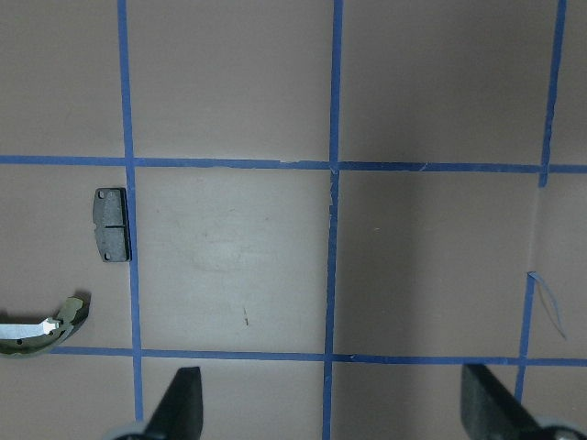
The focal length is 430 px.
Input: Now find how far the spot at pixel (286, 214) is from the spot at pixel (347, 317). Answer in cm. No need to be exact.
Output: 15 cm
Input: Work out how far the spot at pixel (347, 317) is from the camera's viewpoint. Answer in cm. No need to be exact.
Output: 52 cm
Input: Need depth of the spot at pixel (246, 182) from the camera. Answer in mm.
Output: 499 mm
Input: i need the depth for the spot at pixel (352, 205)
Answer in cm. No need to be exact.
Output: 50 cm
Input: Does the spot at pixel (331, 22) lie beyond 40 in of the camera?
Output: No
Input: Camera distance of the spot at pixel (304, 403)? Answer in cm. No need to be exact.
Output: 54 cm
